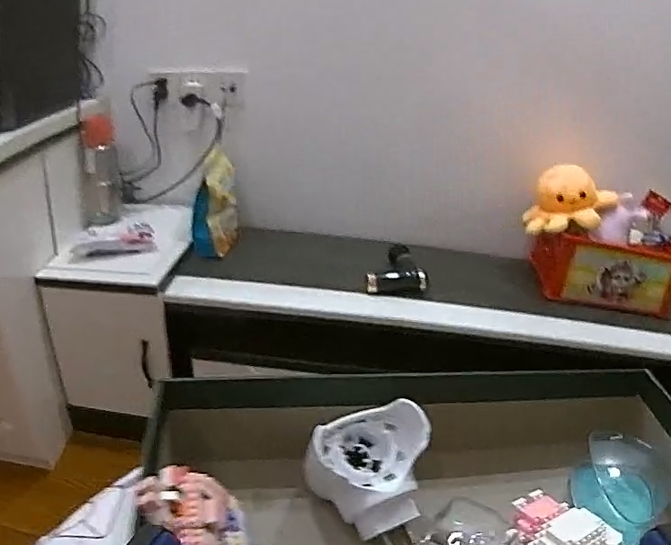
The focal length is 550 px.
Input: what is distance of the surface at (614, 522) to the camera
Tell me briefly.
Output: The depth of the surface at (614, 522) is 23.3 cm.
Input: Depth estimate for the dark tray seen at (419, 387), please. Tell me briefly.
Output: The depth of the dark tray seen at (419, 387) is 27.4 cm.
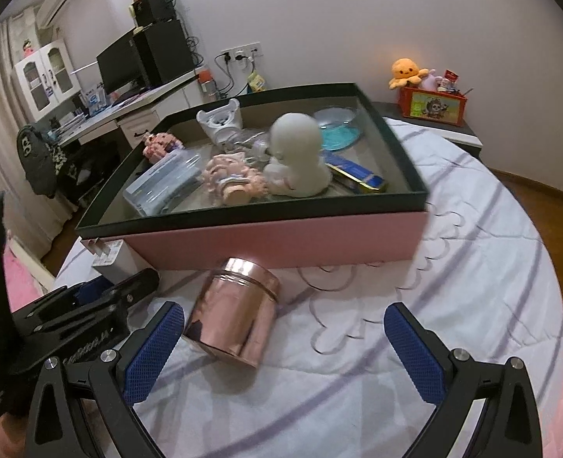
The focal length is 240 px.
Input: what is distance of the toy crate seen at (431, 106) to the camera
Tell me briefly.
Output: The depth of the toy crate seen at (431, 106) is 84.5 cm.
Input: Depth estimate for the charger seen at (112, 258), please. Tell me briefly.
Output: The depth of the charger seen at (112, 258) is 13.6 cm.
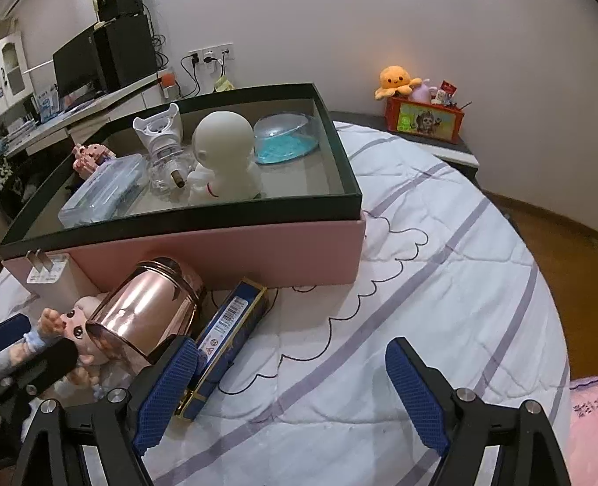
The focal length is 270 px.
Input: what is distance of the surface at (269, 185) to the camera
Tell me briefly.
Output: The depth of the surface at (269, 185) is 21.6 cm.
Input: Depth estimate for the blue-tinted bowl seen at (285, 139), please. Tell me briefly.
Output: The depth of the blue-tinted bowl seen at (285, 139) is 25.2 cm.
